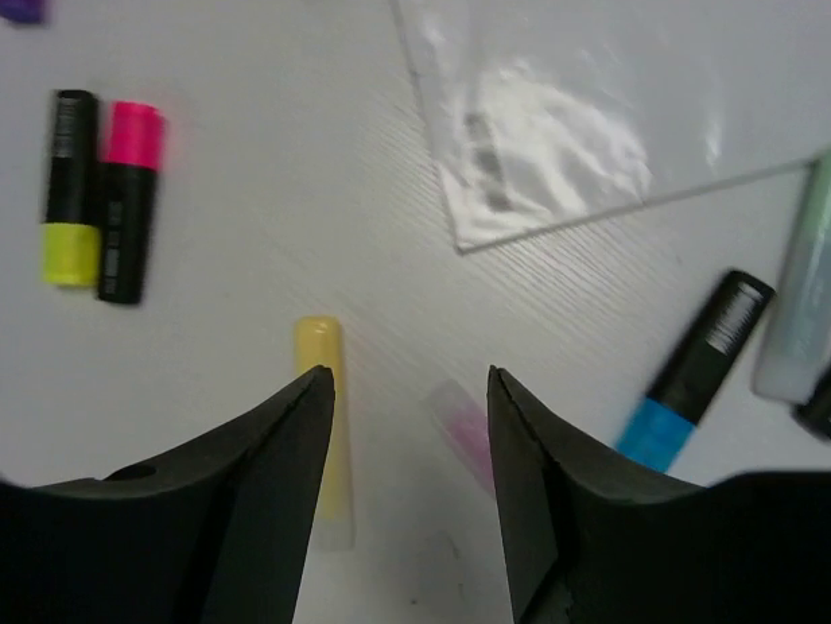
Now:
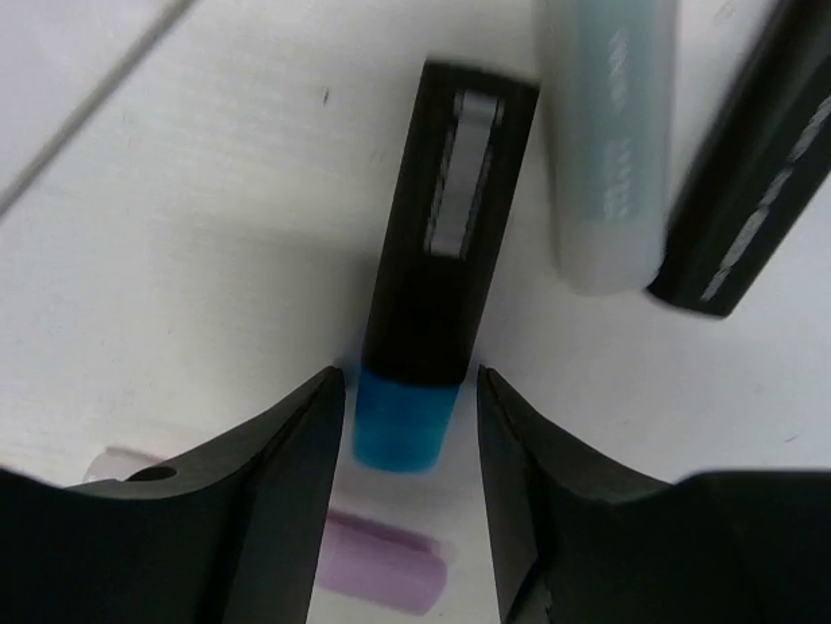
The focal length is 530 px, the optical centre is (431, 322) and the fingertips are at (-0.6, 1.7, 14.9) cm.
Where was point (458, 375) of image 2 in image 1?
[696, 417]
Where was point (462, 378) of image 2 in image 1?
[697, 421]
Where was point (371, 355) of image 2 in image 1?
[654, 387]
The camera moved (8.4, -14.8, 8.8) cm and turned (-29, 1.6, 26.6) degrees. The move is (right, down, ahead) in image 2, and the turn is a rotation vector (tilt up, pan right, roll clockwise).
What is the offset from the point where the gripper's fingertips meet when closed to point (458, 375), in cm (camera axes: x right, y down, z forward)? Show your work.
In image 1: (696, 417)
Lens distortion: small
Corrected for the turn = (696, 417) rotated by (29, -1.6, -26.6) degrees = (653, 10)
Shift in y = 10 - 375 = -365 px
Pixels from centre = 10 - 322 = -312 px
Depth = (focal length · move down - pixels from centre · move ahead) / shift = (530 · (-14.8) - (-312) · 8.8) / (-365) = (-7844 - (-2745.6)) / (-365) = -5098.4 / (-365) = 14.0 cm
Right of the camera = (x - centre x) · depth / focal length = (458 - 431) · 14.0 / 530 = 0.7 cm
Down from the camera = (y - centre y) · depth / focal length = (375 - 322) · 14.0 / 530 = 1.4 cm
From the fingertips = (right, down, depth) - fingertips = (0.7, 1.4, 14.0) - (-0.6, 1.7, 14.9) = (1.3, -0.3, -0.9) cm
Between the fingers? yes
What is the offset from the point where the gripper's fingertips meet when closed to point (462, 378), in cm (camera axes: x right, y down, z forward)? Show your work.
In image 1: (697, 421)
Lens distortion: small
Corrected for the turn = (697, 421) rotated by (29, -1.6, -26.6) degrees = (655, 14)
Shift in y = 14 - 378 = -364 px
Pixels from centre = 14 - 322 = -308 px
Depth = (focal length · move down - pixels from centre · move ahead) / shift = (530 · (-14.8) - (-308) · 8.8) / (-364) = (-7844 - (-2710.4)) / (-364) = -5133.6 / (-364) = 14.1 cm
Right of the camera = (x - centre x) · depth / focal length = (462 - 431) · 14.1 / 530 = 0.8 cm
Down from the camera = (y - centre y) · depth / focal length = (378 - 322) · 14.1 / 530 = 1.5 cm
From the fingertips = (right, down, depth) - fingertips = (0.8, 1.5, 14.1) - (-0.6, 1.7, 14.9) = (1.4, -0.2, -0.8) cm
Between the fingers? yes
